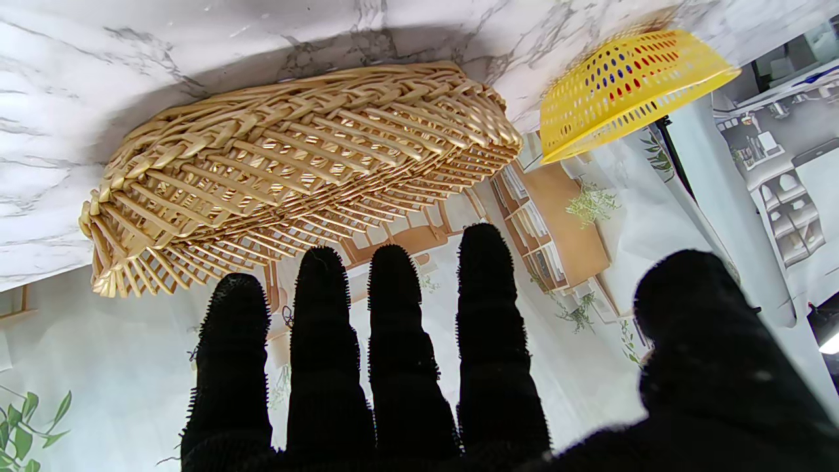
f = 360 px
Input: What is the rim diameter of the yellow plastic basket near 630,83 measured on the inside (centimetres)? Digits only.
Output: 16
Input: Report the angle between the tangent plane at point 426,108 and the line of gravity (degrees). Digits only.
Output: 18
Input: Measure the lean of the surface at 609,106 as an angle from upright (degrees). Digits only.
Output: 26
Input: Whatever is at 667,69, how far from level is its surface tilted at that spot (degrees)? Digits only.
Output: 65
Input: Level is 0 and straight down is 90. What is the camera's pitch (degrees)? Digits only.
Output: 3
